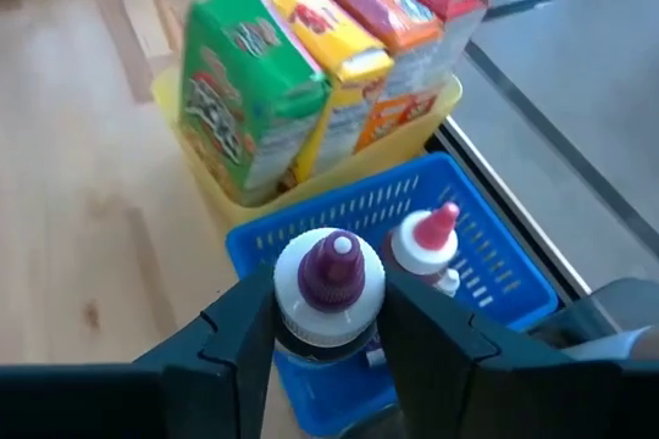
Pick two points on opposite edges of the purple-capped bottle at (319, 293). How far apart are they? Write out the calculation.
Real size ≈ 2.5 cm
Endpoints: (276, 293), (383, 293)
Size in the image = 383 − 276 = 107 px
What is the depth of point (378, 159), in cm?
26.1
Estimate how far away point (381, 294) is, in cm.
9.4
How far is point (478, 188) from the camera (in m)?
0.292
